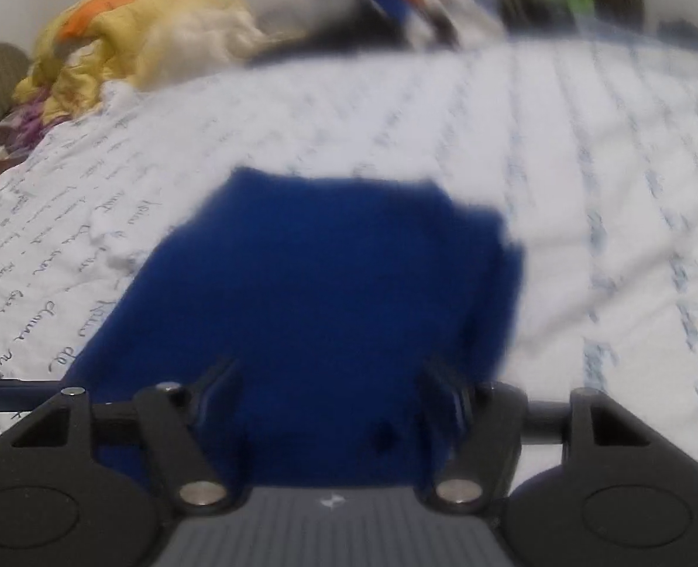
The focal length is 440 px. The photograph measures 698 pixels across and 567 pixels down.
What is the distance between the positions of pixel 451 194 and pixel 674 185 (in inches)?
8.05

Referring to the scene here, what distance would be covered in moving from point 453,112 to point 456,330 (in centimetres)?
33.9

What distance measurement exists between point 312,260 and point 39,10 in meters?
2.683

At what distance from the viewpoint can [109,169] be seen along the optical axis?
0.518 m

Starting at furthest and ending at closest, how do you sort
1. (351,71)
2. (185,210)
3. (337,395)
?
(351,71) → (185,210) → (337,395)

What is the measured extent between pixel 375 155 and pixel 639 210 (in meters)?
0.248

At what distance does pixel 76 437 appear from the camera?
6.4 centimetres

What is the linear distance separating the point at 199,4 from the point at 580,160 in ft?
3.109

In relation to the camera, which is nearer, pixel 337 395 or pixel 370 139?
pixel 337 395

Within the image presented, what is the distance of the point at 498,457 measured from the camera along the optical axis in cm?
6.8

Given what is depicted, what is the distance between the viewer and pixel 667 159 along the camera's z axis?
0.326m

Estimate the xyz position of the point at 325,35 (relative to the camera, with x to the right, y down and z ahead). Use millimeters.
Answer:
(-45, -495, 777)

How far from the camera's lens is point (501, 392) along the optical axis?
90 millimetres

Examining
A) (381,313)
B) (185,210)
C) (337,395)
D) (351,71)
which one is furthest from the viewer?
(351,71)

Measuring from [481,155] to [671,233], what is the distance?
18.8 centimetres

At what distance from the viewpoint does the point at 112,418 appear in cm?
8.0

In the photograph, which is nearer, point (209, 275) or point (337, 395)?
point (337, 395)

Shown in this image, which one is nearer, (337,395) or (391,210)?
(337,395)

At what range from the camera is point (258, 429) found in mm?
183

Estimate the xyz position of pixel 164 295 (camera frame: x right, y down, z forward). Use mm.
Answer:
(-114, 8, 255)

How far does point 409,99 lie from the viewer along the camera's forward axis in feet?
1.673

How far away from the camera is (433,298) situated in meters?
0.226

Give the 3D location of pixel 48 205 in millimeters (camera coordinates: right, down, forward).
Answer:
(-400, -100, 478)
